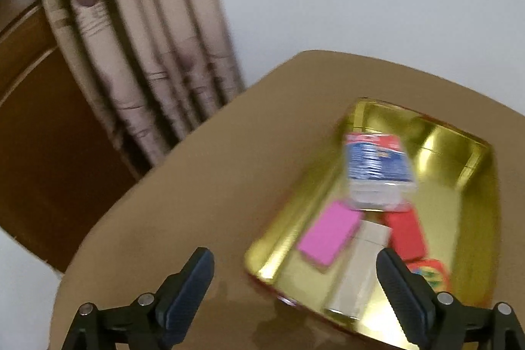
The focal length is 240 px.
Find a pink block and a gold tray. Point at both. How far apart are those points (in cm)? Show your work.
Pink block: at (329, 233), depth ≈ 18.7 cm
Gold tray: at (484, 194), depth ≈ 18.6 cm
Difference in the image plane ≈ 16.9 cm
Depth difference = 18.7 - 18.6 = 0.1 cm
Total distance = sqrt(difference in the image plane^2 + depth difference^2) = sqrt(16.9^2 + 0.1^2) = 16.9 cm
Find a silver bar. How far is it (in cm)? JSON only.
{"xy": [358, 275], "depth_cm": 16.1}
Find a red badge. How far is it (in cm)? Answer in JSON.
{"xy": [430, 271], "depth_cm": 14.8}
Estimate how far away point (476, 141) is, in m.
0.208
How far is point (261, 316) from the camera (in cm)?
17.1
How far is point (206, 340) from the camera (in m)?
0.157
